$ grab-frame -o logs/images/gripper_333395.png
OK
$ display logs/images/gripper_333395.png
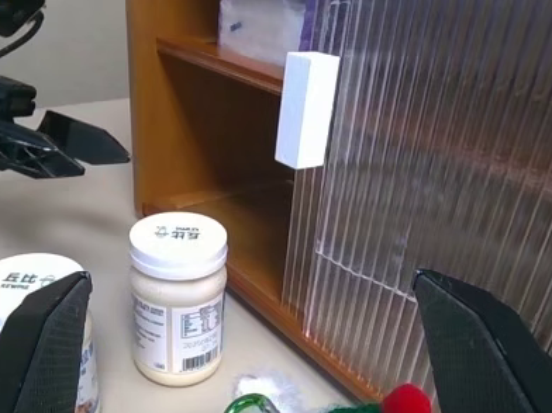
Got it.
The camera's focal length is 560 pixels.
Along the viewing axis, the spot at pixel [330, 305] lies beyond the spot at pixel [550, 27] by 11 centimeters.
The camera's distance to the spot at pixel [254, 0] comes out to 36 centimeters.
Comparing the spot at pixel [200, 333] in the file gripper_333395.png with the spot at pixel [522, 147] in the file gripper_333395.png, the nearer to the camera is the spot at pixel [522, 147] in the file gripper_333395.png.
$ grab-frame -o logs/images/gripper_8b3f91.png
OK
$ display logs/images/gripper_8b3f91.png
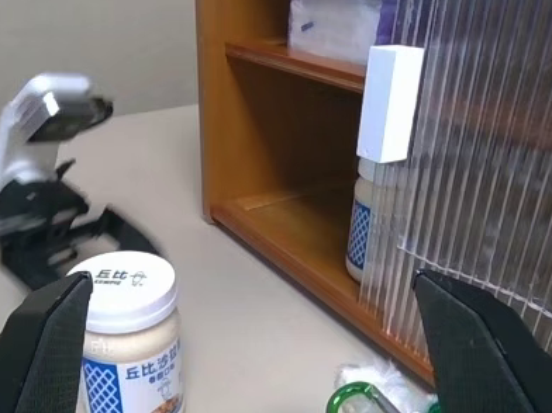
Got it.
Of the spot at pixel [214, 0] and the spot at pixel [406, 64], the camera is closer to the spot at pixel [406, 64].
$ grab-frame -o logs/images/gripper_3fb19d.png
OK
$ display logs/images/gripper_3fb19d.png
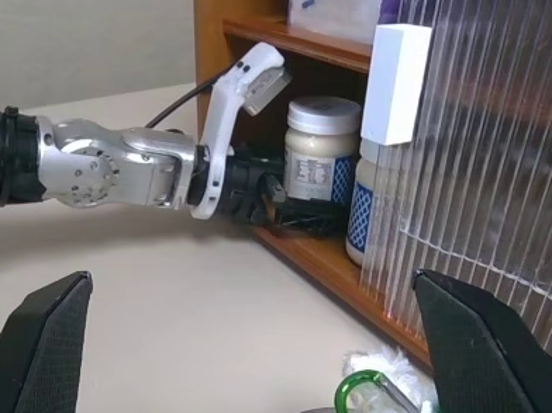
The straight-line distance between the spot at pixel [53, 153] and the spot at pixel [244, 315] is 16 centimeters.
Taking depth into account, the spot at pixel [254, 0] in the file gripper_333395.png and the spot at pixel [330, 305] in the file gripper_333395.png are 19 centimeters apart.
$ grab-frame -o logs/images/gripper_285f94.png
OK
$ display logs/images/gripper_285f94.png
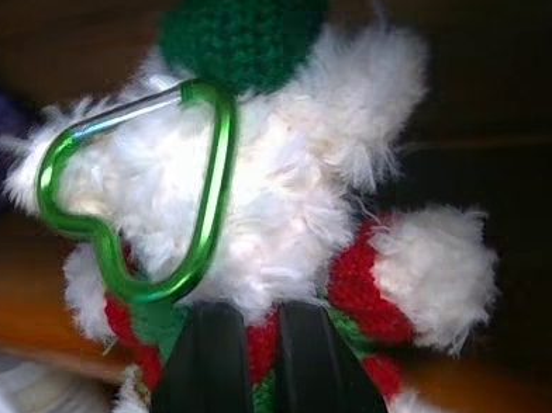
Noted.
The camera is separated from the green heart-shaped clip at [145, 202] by 10 centimeters.
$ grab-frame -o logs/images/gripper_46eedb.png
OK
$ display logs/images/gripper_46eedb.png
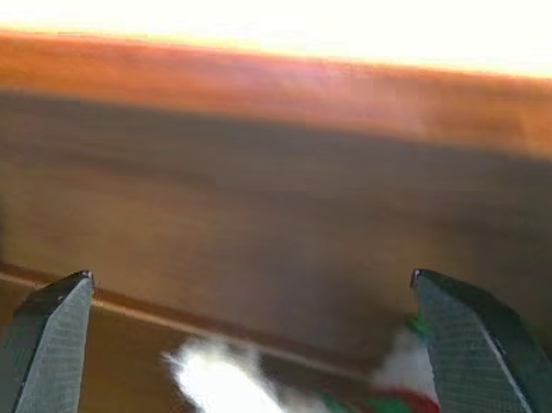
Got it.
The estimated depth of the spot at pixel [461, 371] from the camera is 10 centimeters.
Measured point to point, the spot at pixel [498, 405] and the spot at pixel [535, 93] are 5 centimeters apart.
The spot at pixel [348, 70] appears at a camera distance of 10 centimeters.
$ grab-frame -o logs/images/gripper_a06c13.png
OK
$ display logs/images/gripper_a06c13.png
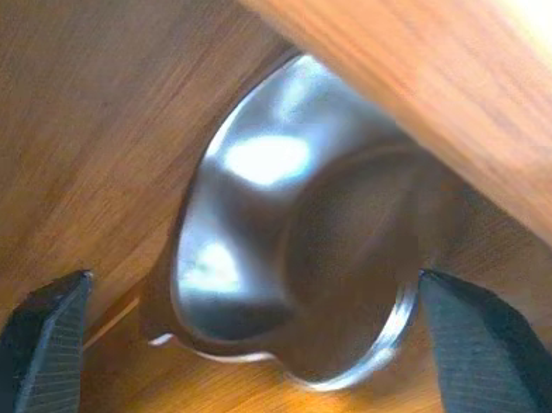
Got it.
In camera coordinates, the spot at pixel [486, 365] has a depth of 9 centimeters.
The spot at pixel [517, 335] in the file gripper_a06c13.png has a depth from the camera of 9 centimeters.
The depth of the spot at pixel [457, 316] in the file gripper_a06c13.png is 10 centimeters.
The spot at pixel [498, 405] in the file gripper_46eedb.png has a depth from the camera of 8 centimeters.
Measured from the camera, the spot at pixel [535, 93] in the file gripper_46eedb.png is 10 centimeters away.
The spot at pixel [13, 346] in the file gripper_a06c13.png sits 8 centimeters from the camera.
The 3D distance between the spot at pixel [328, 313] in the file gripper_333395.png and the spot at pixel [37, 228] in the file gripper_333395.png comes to 28 centimeters.
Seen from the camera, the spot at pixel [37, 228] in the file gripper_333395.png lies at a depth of 47 centimeters.
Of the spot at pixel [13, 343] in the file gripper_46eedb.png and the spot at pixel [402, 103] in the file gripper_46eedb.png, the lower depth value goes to the spot at pixel [13, 343] in the file gripper_46eedb.png.
